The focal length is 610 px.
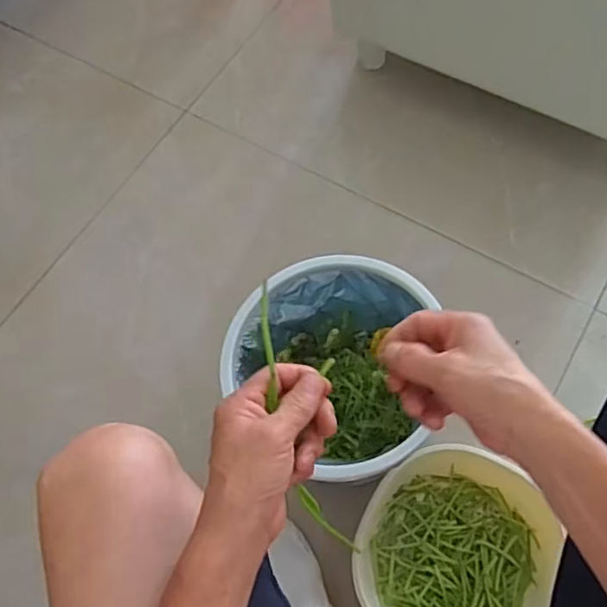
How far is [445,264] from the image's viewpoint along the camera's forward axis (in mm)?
932

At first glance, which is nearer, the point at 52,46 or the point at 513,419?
the point at 513,419

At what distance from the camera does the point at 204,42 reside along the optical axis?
119.4 centimetres

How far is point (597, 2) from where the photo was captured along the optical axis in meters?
0.789

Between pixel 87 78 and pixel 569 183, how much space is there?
0.885 meters

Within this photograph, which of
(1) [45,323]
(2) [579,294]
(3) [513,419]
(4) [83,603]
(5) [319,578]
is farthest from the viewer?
(1) [45,323]

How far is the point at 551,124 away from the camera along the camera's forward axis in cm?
98.3

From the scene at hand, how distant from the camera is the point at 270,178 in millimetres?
1054

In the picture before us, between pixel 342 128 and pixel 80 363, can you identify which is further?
pixel 342 128

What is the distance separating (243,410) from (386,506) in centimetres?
46.7

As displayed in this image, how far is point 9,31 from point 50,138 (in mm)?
220

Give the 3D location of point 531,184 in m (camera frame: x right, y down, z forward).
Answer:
(0.379, -0.195, 0.968)

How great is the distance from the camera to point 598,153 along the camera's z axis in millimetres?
966

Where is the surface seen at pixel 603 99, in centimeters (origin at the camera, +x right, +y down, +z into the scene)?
(45.3, -30.6, 86.9)

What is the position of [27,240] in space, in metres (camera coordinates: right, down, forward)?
(-0.456, -0.104, 1.078)

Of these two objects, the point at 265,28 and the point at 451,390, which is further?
the point at 265,28

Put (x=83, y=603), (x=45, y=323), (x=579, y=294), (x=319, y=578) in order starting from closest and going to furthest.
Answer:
(x=83, y=603), (x=319, y=578), (x=579, y=294), (x=45, y=323)

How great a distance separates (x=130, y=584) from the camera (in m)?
0.427

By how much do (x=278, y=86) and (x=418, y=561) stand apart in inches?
32.53

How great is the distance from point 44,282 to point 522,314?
0.769m

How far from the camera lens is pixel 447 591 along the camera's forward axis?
746 mm

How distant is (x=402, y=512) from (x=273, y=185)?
0.570 meters

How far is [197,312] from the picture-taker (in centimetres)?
95.8
